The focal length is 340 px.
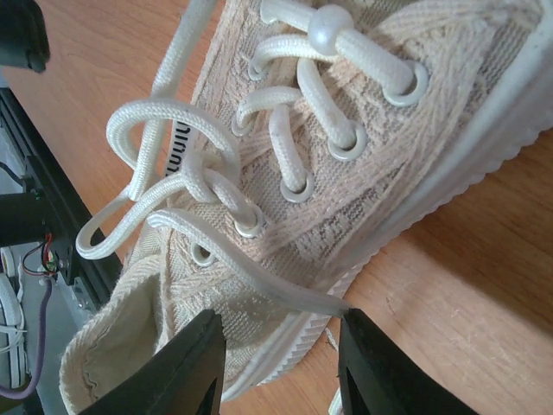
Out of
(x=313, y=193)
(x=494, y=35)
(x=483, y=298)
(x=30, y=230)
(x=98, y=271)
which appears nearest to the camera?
(x=494, y=35)

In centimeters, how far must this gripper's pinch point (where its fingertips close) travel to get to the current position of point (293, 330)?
2.8

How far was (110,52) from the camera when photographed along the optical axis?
0.860 feet

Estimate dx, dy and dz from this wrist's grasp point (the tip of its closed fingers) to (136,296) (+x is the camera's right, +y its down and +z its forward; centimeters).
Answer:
(-5.2, -0.1, 2.8)

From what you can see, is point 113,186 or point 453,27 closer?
point 453,27

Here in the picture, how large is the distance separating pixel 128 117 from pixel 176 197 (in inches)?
0.96

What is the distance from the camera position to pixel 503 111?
0.063 m

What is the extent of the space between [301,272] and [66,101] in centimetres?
35.9

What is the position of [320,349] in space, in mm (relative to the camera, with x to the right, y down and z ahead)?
(20, 65, 155)

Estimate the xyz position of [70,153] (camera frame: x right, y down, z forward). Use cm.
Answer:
(-21.6, -5.6, 35.1)

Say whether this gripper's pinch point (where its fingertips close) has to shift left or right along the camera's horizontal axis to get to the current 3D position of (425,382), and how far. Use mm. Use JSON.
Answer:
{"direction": "right", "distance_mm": 24}

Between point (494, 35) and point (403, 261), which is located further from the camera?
point (403, 261)

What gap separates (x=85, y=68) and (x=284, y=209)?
0.994ft

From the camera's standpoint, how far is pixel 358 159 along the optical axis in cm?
7.4

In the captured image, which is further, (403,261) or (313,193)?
(403,261)

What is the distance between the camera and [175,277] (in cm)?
9.7

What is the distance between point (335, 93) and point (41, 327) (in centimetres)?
42.5

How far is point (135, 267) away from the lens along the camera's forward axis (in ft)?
0.389

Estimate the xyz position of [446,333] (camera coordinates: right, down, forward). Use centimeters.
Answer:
(5.9, 4.4, 11.6)

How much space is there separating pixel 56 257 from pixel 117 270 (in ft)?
0.524

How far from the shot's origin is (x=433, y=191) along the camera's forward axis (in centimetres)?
7.5

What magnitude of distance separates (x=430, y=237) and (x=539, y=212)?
0.103 ft

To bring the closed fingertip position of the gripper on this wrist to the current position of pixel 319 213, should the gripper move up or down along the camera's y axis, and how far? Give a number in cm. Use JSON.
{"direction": "up", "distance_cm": 3.2}

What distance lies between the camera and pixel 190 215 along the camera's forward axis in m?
0.082

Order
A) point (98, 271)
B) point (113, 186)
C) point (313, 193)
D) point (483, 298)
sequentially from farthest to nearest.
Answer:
point (98, 271), point (113, 186), point (483, 298), point (313, 193)

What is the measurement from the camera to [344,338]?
3.37 inches

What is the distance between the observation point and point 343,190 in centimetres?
7.5
